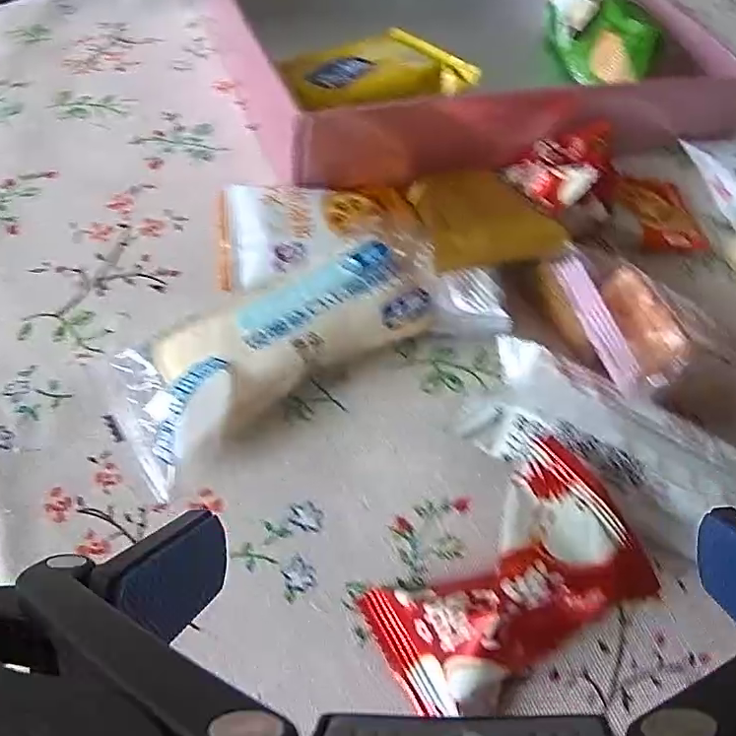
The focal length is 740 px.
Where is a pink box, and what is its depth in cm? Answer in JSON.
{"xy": [517, 124], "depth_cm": 29.6}
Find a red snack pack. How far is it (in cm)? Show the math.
Location: (517, 602)
Opposite edges: (388, 663), (611, 502)
Span in the image = √((611 − 388)² + (663 − 502)²) = 275 px
Physical span ≈ 7.2 cm
Distance = focal length × physical span / span in the image = 740 × 7.2 / 275 = 19.4 cm
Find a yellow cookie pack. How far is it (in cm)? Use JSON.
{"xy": [368, 68], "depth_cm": 30.7}
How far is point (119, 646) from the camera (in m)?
0.07
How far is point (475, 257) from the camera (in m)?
0.22
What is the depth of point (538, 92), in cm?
28.6
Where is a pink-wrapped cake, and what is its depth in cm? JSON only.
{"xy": [611, 305], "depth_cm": 22.7}
